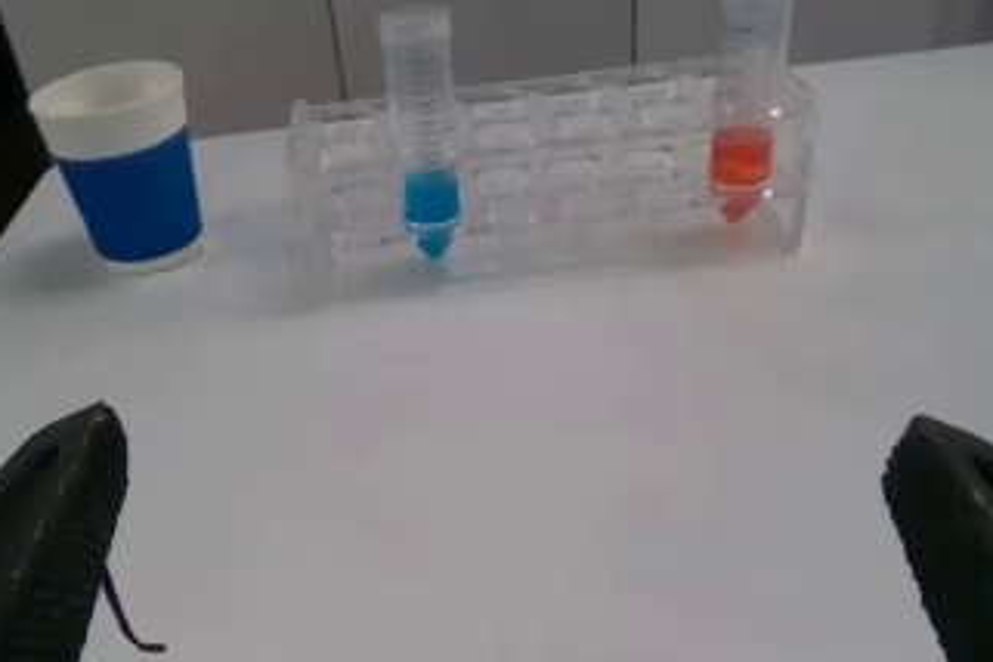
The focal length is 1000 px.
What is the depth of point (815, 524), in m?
0.339
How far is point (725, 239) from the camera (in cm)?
48.5
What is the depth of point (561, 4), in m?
1.311
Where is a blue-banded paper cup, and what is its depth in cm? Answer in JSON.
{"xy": [116, 171], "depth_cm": 49.5}
